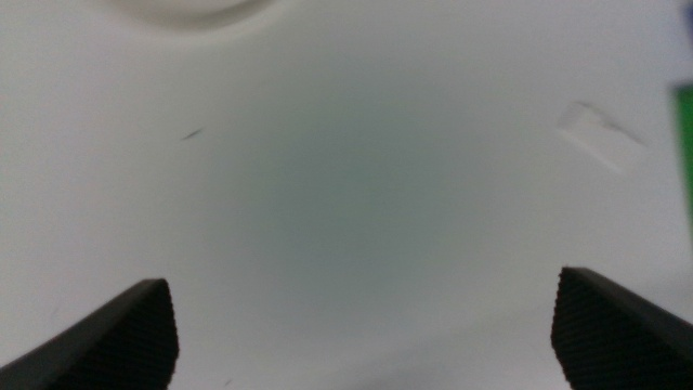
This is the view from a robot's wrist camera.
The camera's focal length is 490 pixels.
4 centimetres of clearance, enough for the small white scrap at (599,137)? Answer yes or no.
yes
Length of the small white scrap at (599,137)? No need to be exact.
roughly 6 centimetres
